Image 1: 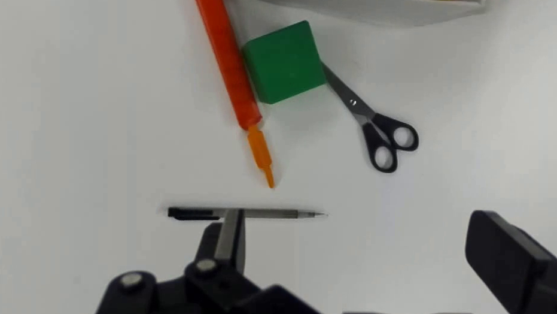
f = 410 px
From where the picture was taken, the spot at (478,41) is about 393 millimetres away.
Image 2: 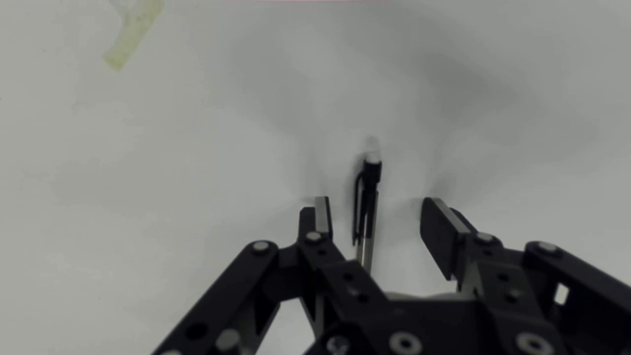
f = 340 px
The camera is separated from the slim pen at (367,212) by 169 millimetres.
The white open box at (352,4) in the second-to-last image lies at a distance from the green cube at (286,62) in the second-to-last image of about 79 millimetres.
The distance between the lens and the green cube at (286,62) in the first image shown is 317 millimetres.
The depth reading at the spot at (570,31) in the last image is 139 millimetres.
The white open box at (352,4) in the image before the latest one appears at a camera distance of 342 millimetres.
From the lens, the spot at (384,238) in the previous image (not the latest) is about 411 millimetres away.
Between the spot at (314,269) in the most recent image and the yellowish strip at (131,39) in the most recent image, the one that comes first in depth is the spot at (314,269) in the most recent image.
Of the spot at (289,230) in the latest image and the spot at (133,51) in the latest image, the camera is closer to the spot at (133,51) in the latest image.
